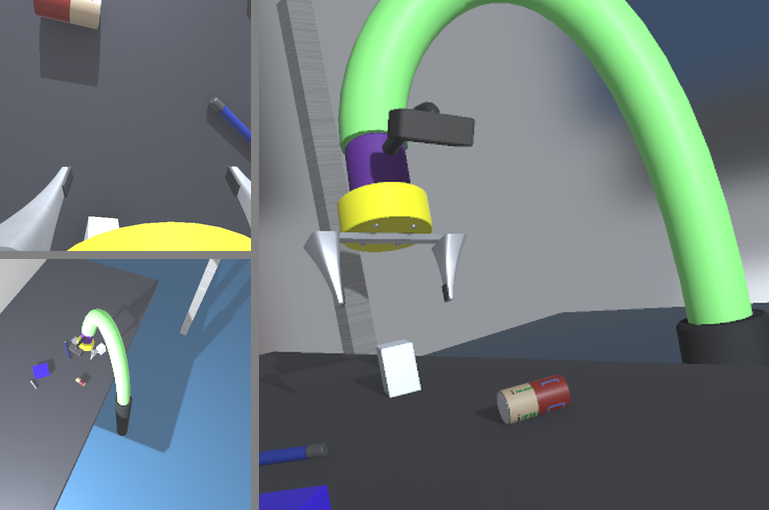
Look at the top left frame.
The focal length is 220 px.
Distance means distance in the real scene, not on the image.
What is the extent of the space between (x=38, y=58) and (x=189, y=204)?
0.223 metres

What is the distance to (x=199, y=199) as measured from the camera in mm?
260

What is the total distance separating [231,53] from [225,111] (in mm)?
61

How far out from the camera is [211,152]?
0.249m

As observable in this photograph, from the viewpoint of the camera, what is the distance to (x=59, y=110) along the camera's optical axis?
0.217 metres

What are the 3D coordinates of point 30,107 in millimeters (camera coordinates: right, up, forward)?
(-88, 16, 213)

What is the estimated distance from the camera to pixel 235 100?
239 millimetres

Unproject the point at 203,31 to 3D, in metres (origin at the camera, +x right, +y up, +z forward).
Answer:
(0.078, 0.094, 0.219)

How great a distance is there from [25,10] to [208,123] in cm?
20.7

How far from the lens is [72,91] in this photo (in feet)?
0.704

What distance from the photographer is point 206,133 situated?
0.796ft

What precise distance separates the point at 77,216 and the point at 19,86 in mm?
145

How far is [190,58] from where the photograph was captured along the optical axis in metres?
0.222

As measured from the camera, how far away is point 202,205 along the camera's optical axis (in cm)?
26.2

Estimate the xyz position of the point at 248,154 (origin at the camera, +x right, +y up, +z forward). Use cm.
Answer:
(14.5, -3.4, 25.6)

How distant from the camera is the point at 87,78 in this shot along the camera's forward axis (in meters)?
0.214
